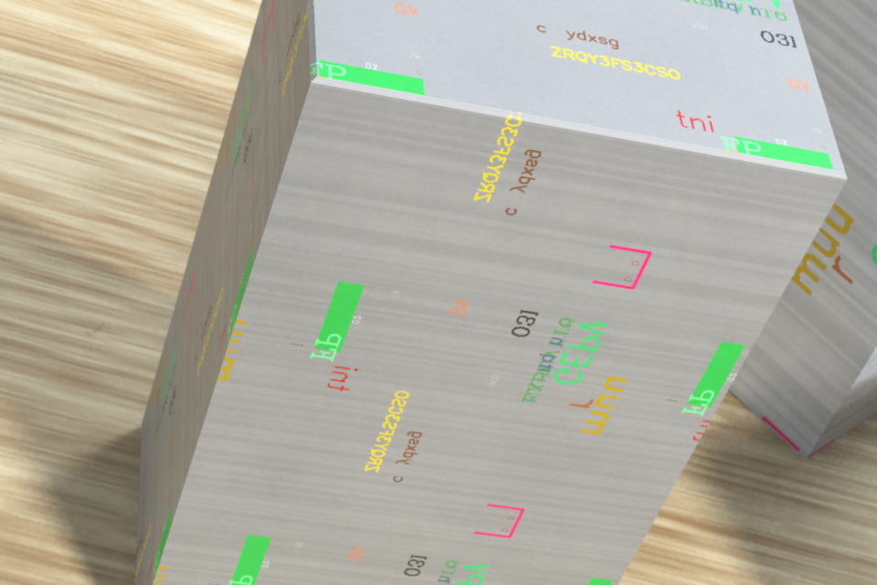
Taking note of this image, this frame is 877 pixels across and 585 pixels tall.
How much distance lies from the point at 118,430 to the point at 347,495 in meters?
0.090

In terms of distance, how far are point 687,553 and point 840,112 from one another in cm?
10.8

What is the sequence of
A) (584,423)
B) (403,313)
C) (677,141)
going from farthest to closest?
1. (584,423)
2. (403,313)
3. (677,141)

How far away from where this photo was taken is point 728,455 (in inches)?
20.12

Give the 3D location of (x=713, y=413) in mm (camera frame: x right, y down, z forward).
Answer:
(50, 22, 380)

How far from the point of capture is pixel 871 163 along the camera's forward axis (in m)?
0.471

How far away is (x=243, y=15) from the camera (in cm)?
58.0

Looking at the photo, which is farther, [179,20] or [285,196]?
[179,20]

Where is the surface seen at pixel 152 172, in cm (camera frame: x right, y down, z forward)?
(-7.2, -3.0, 52.4)

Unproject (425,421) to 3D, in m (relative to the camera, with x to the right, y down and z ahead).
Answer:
(-0.002, 0.023, 0.376)

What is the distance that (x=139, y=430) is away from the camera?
0.463 meters

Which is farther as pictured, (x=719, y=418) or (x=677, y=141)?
(x=719, y=418)

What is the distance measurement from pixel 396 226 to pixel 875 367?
198 millimetres

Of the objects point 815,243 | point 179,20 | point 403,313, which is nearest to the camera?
point 403,313

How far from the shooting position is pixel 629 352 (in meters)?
0.367

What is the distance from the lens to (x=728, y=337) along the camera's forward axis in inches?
14.40

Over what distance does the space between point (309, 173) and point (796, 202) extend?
0.081 m

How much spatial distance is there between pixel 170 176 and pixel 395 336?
179 mm

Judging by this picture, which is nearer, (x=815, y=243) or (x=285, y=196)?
(x=285, y=196)

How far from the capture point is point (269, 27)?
36.9 centimetres

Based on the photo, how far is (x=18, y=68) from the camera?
537 mm

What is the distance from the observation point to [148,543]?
421 millimetres

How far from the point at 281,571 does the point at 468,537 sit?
3.7 cm
